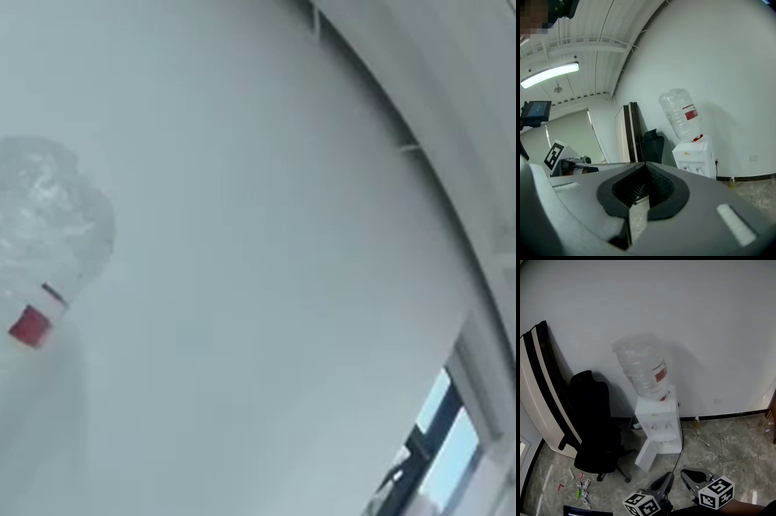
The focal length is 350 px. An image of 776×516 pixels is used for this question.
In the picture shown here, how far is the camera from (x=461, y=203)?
179.1 centimetres

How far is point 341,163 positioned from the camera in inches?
60.61

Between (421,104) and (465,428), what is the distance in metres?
2.30

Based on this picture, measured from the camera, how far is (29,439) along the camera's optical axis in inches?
27.83

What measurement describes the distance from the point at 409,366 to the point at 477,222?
0.82 meters

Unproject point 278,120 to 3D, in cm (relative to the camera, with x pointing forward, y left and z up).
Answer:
(139.1, -8.0, 51.0)

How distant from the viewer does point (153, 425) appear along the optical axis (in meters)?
0.91

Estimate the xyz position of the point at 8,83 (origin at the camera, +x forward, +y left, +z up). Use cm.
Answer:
(89.1, 66.2, 55.5)

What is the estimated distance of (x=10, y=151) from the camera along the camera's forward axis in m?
0.51

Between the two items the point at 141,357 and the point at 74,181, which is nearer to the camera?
the point at 74,181

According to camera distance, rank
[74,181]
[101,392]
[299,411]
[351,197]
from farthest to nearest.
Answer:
1. [351,197]
2. [299,411]
3. [101,392]
4. [74,181]

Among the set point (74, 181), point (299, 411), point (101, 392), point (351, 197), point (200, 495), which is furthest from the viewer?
point (351, 197)

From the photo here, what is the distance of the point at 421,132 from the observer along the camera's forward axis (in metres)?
1.68

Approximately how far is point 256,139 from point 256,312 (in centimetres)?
61.2

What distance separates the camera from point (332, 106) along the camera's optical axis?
1.57 metres

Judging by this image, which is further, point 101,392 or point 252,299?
point 252,299

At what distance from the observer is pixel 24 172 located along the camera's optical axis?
0.50 metres

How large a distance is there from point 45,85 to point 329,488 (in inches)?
69.56

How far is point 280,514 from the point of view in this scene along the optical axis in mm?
1112

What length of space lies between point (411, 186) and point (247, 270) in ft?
3.55

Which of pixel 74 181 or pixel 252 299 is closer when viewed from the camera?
pixel 74 181

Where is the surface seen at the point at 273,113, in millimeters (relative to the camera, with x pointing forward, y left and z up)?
(1386, -64, 536)

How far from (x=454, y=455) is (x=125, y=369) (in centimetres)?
269.2
